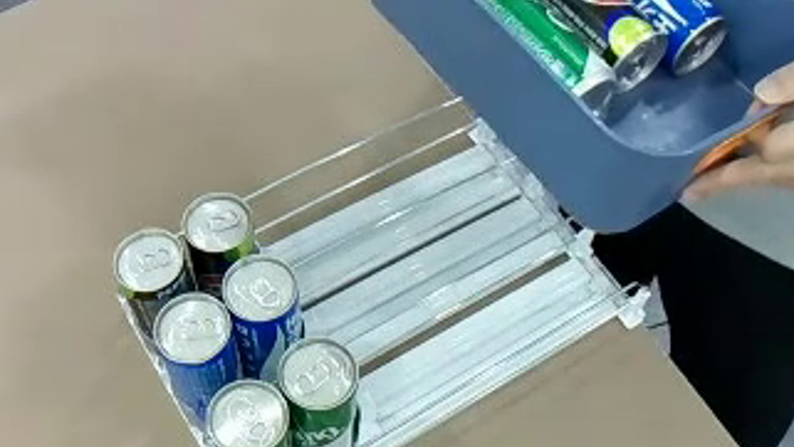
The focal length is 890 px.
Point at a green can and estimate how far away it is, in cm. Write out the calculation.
Pixel: (317, 374)
Opposite edges: (288, 401), (357, 401)
Size in pixels = 357 - 288 = 69 px
Physical size ~ 4.4 cm
Distance from the camera = focal length * physical size / size in pixels = 890 * 4.4 / 69 = 56.8 cm
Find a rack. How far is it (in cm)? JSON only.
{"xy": [439, 263], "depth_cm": 76.8}
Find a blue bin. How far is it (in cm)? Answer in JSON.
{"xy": [619, 169], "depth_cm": 47.2}
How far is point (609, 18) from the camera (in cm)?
53.1
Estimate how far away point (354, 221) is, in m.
0.78
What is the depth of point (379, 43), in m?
0.88
